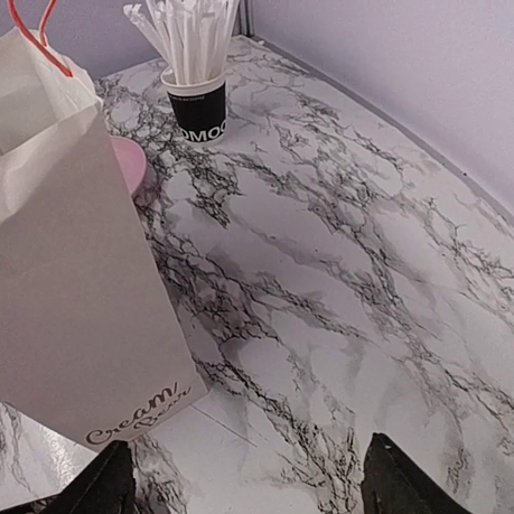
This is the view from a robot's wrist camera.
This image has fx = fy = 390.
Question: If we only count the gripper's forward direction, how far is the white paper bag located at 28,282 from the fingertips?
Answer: 0.060 m

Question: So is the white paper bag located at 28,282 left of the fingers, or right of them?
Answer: Left

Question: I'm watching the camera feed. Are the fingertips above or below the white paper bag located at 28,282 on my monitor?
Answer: Below

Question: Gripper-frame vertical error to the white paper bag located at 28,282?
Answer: Up by 0.021 m

